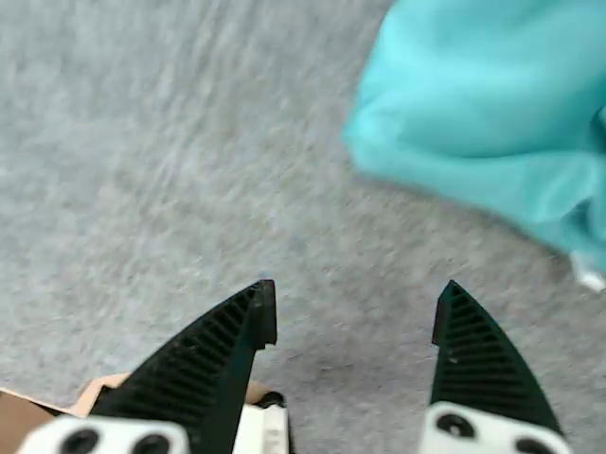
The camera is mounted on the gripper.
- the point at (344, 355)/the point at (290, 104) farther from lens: The point at (344, 355)
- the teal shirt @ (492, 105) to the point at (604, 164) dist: 5.7 cm
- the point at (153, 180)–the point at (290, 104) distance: 7.5 cm
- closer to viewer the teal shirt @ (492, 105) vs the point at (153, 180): The teal shirt @ (492, 105)
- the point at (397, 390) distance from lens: 27.2 cm
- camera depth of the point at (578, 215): 19.1 cm
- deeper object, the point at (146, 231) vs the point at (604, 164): The point at (146, 231)
